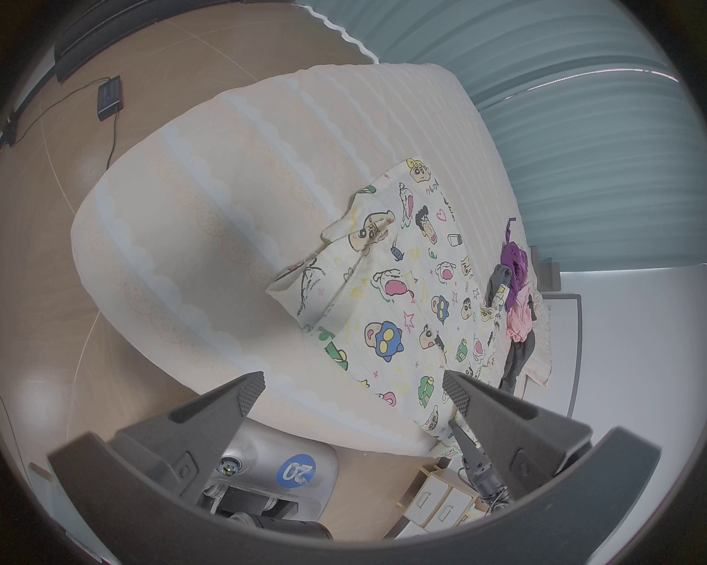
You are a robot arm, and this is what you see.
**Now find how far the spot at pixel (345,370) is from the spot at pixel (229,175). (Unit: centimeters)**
20.0 cm

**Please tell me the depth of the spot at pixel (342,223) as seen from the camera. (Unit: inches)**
6.9 in

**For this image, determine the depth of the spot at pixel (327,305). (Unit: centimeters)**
16.1 cm

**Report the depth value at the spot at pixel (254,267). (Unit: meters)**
0.137 m

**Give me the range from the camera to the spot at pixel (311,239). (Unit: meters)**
0.168 m

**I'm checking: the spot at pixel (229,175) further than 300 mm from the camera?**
no

